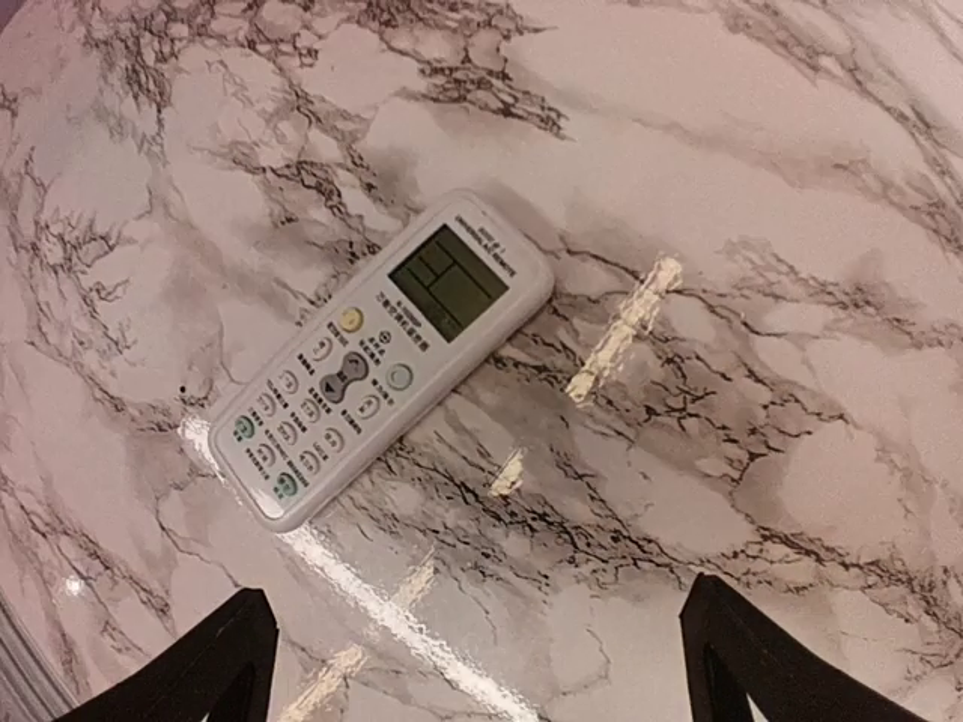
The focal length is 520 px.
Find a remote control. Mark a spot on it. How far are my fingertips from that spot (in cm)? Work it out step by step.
Where the fingertips would meet: pixel (481, 616), depth: about 9.4 cm
Remote control: pixel (440, 300), depth: about 16.2 cm
Ahead = object depth - fingertip depth = 16.2 - 9.4 = 6.8 cm
Right of the fingertips: about -1.2 cm
Down from the fingertips: about -6.9 cm
Total distance = sqrt(ahead^2 + right^2 + down^2) = sqrt(6.8^2 + (-1.2)^2 + (-6.9)^2) = 9.8 cm
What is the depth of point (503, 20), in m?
0.195
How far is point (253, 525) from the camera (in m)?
0.185
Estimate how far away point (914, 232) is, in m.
0.158
